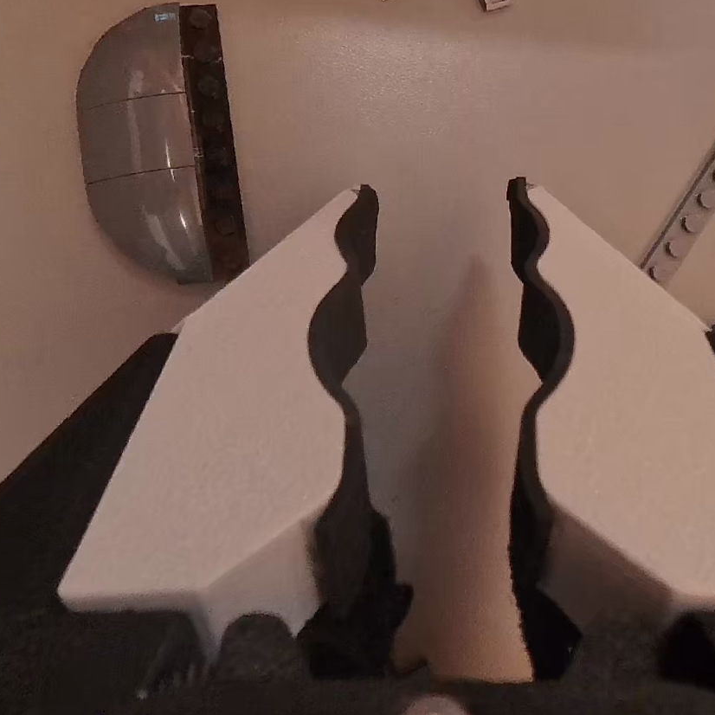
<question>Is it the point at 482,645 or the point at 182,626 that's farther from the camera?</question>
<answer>the point at 482,645</answer>
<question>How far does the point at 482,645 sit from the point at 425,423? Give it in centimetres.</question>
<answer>about 5.3 centimeters</answer>
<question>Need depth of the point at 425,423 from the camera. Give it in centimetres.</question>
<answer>about 17.0 centimeters</answer>
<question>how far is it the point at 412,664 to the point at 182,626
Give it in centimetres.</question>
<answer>about 11.9 centimeters</answer>
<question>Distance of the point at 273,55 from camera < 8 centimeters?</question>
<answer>no</answer>
